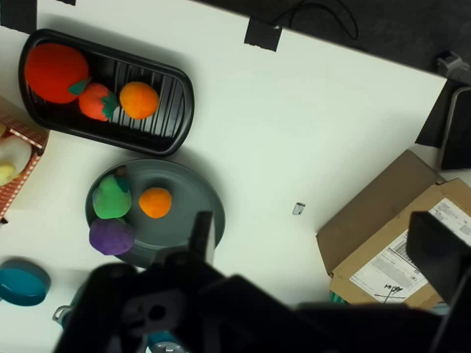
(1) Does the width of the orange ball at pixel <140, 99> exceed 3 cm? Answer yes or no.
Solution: yes
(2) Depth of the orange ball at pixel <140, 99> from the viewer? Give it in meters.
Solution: 0.543
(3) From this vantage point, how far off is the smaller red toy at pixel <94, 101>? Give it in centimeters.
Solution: 53.5
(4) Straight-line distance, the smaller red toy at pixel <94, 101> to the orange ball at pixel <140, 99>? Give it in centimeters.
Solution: 6.6
